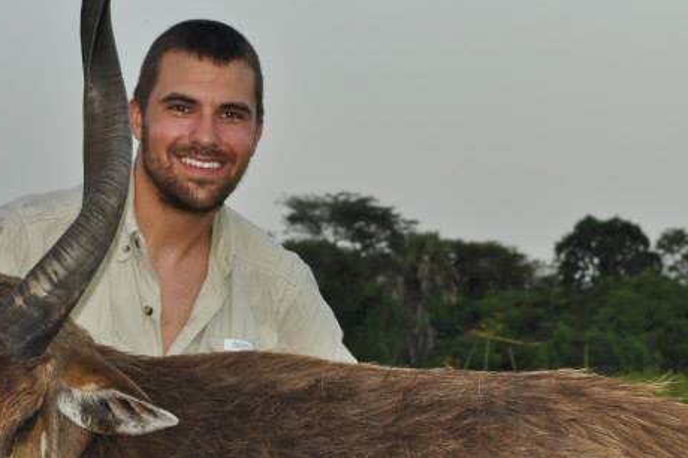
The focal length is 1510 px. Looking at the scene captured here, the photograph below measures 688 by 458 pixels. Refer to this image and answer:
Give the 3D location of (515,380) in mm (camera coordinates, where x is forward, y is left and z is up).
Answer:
(5654, -644, -570)

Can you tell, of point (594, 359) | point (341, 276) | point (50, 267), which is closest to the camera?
point (50, 267)

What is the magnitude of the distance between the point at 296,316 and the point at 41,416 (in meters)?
3.05

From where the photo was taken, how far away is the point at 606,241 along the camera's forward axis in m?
57.3

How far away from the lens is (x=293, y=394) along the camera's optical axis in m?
5.62

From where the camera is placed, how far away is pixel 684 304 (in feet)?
133

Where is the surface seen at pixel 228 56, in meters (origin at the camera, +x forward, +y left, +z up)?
(7.69, 0.58, 0.87)

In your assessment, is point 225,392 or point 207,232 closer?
point 225,392

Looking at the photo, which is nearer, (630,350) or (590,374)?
(590,374)

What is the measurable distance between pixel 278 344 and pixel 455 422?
276 cm

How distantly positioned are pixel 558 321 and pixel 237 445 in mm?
36191

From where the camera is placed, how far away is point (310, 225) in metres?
52.3

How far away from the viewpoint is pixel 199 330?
769 centimetres

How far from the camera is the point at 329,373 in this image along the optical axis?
5.72 metres

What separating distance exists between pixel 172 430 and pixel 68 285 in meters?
0.71

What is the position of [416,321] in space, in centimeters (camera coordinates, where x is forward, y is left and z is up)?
(4186, -201, -255)

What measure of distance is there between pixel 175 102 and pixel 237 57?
0.39 m

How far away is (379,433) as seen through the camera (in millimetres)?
5418

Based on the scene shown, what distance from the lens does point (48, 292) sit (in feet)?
17.1

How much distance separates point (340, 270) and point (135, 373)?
37.9 metres

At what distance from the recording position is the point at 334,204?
2062 inches

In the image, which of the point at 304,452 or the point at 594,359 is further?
the point at 594,359

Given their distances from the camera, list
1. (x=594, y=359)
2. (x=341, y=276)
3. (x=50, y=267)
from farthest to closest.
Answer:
(x=341, y=276), (x=594, y=359), (x=50, y=267)
